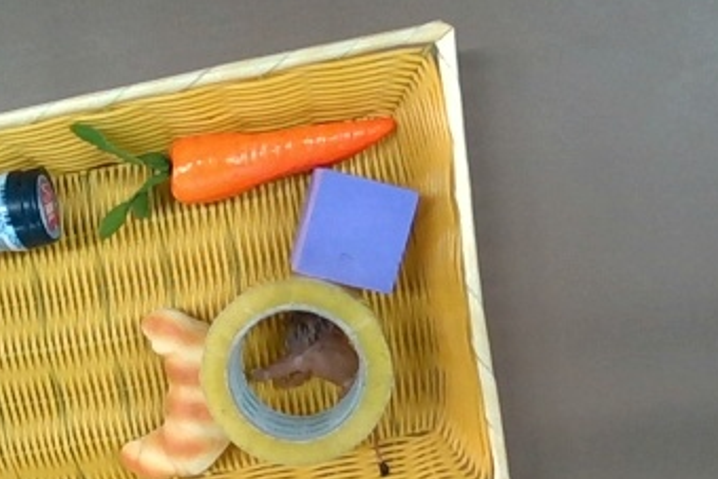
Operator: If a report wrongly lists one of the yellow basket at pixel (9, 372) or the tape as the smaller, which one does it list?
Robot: the yellow basket
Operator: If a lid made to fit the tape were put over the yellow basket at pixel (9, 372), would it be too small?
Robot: yes
